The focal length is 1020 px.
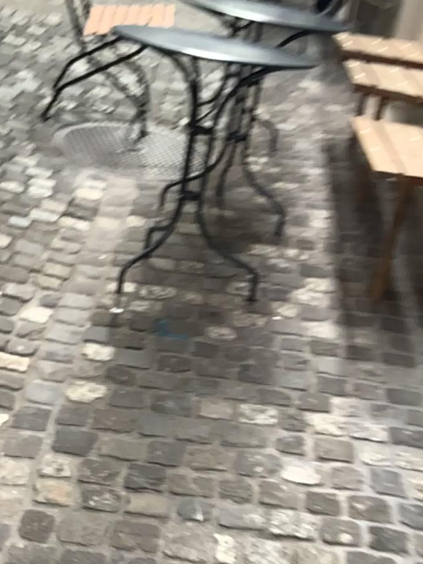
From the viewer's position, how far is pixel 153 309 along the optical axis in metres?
3.00

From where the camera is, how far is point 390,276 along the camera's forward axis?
3.29 m

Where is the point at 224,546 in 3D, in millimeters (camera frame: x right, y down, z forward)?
(28, 550, 2092)

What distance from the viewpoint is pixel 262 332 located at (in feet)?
9.68

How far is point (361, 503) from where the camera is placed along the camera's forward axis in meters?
2.28

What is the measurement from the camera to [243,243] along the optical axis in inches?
139

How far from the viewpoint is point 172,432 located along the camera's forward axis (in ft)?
8.02

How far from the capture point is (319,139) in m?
4.69

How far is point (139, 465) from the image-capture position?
2.31 meters

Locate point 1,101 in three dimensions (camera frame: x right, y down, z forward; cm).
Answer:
(-91, -79, 443)

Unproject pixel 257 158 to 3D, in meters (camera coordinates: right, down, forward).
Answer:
(0.20, -0.53, 4.40)

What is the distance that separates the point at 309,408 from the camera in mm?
2612

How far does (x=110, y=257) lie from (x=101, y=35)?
1587 mm
